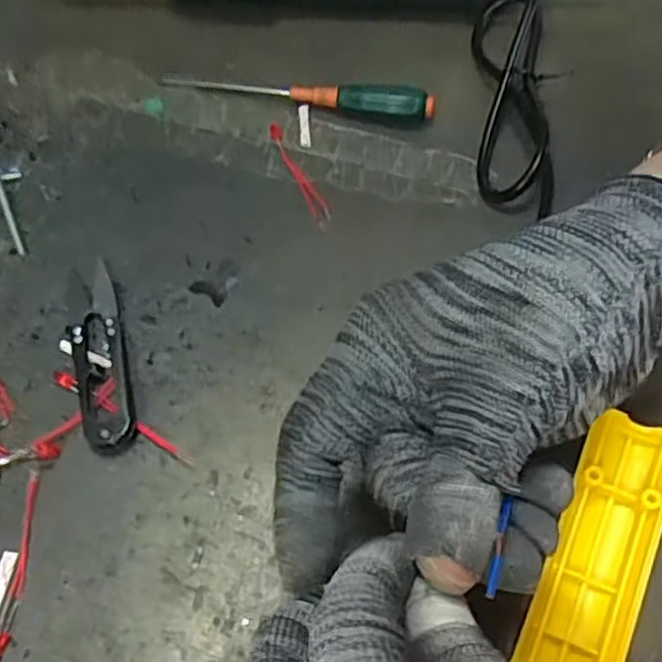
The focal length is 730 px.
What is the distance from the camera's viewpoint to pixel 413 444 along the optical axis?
0.222 meters

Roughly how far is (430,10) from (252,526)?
318 mm

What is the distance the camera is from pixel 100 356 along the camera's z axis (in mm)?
320

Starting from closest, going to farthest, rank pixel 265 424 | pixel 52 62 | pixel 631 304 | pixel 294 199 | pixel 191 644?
pixel 631 304 < pixel 191 644 < pixel 265 424 < pixel 294 199 < pixel 52 62

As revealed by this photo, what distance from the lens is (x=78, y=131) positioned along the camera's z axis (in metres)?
0.388

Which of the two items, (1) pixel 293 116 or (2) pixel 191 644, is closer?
(2) pixel 191 644

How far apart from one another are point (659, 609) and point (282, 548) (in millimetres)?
152

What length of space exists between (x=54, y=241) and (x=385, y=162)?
16.7 cm

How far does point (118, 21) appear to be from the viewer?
43.9cm

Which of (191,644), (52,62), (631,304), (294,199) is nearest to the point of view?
(631,304)

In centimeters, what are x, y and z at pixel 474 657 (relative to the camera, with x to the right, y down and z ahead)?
(3.6, 8.1, 17.7)

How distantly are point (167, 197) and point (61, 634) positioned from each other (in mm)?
203

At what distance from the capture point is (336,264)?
1.140ft

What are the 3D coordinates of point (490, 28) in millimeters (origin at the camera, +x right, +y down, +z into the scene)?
(95, -180, 442)

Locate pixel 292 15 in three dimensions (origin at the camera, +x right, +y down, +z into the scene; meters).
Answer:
(-0.021, -0.181, 0.433)

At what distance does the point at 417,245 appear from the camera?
35.7cm

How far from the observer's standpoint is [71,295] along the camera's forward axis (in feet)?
1.107

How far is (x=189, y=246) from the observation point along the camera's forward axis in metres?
0.352

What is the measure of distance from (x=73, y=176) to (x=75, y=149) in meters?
0.018

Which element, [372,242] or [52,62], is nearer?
[372,242]

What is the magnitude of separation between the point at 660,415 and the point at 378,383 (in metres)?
0.159

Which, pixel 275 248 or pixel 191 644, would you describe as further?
pixel 275 248

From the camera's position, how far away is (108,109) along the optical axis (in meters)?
0.397
